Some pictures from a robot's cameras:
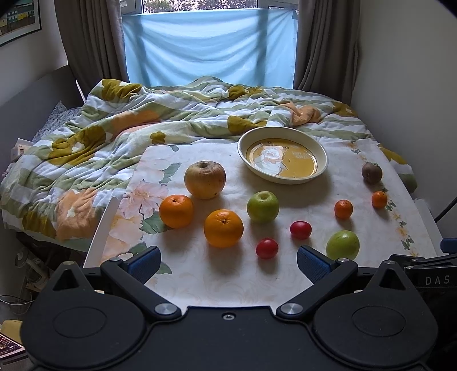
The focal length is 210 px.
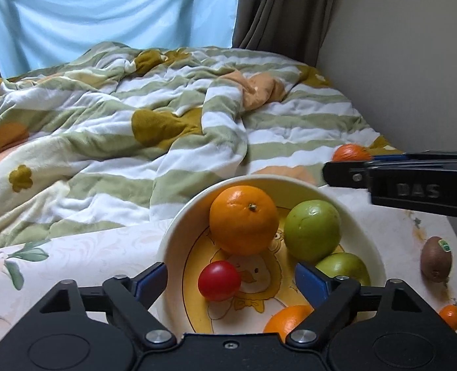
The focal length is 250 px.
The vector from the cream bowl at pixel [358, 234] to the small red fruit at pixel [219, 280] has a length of 5.6 in.
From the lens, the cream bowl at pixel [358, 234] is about 8.3 in away.
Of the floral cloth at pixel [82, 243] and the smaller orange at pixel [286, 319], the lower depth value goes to the smaller orange.
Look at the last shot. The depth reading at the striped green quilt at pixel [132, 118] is 20.7 in.
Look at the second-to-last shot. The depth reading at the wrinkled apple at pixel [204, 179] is 13.6 in.
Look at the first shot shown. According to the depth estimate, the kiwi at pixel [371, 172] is 15.5 in from the camera.
